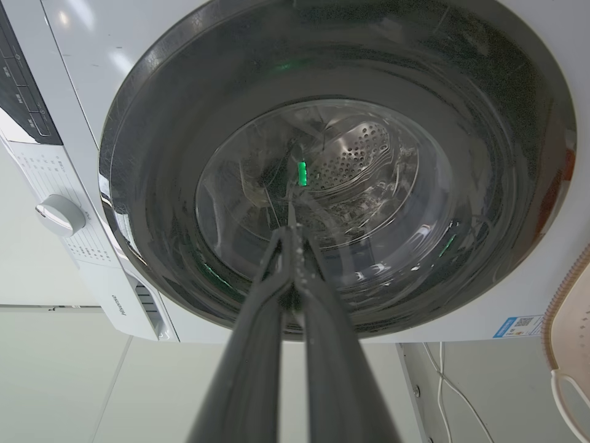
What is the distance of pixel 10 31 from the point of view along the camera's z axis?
10.82 inches

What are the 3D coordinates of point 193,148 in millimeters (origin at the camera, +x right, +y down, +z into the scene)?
(-94, -67, 276)

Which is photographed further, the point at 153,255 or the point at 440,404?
the point at 440,404

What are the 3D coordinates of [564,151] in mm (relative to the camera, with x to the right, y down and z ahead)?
(260, -67, 290)

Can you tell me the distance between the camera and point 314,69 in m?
0.236

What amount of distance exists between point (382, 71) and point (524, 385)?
0.791m

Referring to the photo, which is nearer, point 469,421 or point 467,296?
point 467,296

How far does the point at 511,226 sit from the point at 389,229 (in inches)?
5.48

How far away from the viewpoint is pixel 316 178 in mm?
381

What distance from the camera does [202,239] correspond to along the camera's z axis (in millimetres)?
377

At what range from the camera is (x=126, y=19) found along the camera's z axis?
243mm

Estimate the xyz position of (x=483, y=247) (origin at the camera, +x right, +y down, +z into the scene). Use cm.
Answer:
(22.3, 3.1, 36.1)

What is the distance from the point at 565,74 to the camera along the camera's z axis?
0.283 metres

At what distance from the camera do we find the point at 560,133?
27.6 cm

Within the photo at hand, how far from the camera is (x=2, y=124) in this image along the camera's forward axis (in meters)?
0.338

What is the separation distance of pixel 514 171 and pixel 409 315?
242mm

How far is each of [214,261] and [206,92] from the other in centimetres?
23.1

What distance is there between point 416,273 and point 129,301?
47.2 cm

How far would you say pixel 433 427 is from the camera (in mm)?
1113

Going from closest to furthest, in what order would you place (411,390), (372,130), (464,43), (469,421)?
1. (464,43)
2. (372,130)
3. (469,421)
4. (411,390)

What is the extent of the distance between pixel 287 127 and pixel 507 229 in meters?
0.267

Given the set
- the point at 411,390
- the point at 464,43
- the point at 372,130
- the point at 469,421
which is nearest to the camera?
the point at 464,43
